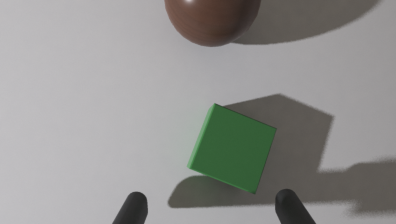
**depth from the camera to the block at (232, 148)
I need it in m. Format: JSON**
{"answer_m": 0.14}

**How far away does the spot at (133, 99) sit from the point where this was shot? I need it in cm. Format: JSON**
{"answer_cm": 16}

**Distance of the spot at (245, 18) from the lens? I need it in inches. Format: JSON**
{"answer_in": 5}

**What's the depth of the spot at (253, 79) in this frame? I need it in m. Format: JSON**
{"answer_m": 0.18}

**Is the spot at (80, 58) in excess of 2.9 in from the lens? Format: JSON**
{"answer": true}

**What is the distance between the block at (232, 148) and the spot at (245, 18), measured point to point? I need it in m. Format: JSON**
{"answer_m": 0.07}

